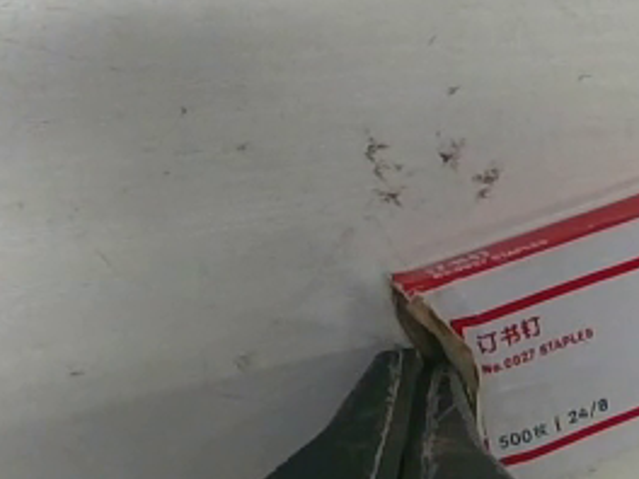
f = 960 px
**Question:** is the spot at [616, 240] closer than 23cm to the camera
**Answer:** Yes.

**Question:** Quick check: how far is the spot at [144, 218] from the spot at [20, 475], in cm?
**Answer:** Roughly 4.1cm.

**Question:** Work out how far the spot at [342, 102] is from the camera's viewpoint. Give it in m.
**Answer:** Roughly 0.140m.

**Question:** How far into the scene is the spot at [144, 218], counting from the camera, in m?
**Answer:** Roughly 0.137m.

